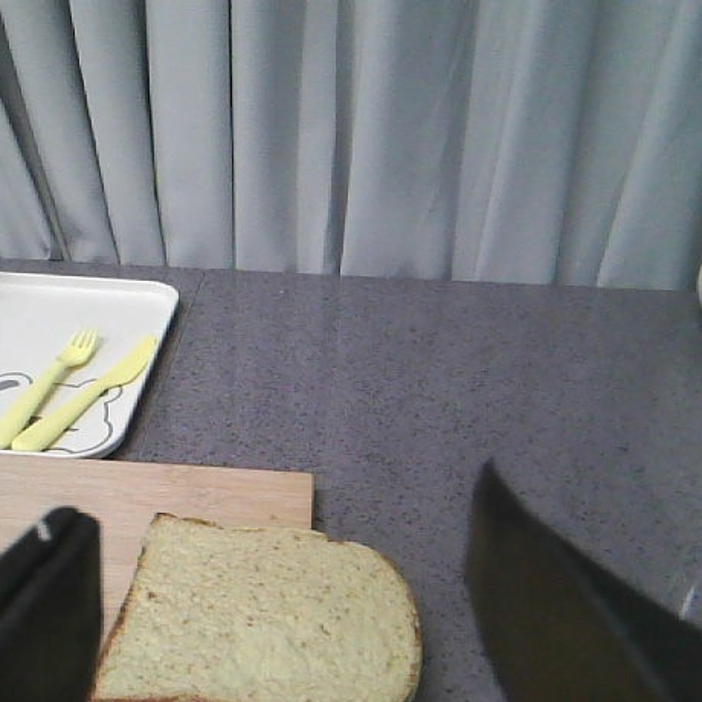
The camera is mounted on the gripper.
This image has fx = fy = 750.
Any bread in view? Yes.
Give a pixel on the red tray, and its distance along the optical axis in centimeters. I'd need a view that shows the red tray, and this one doesn't.
